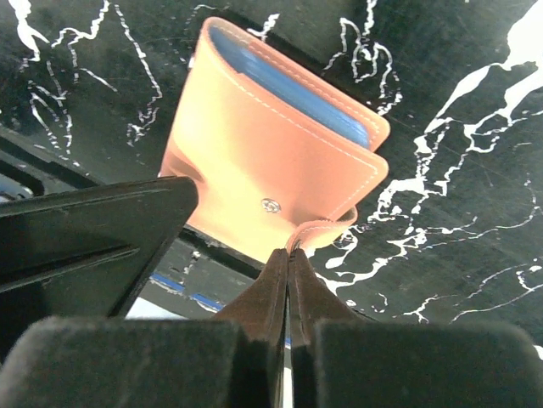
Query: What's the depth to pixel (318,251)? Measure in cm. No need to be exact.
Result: about 20 cm
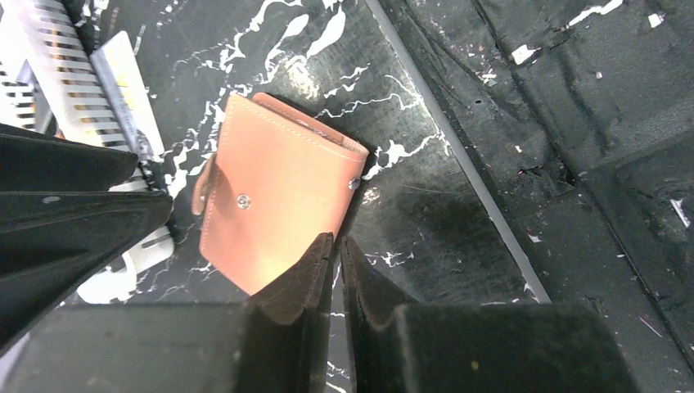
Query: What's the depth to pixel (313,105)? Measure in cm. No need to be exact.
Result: about 18 cm
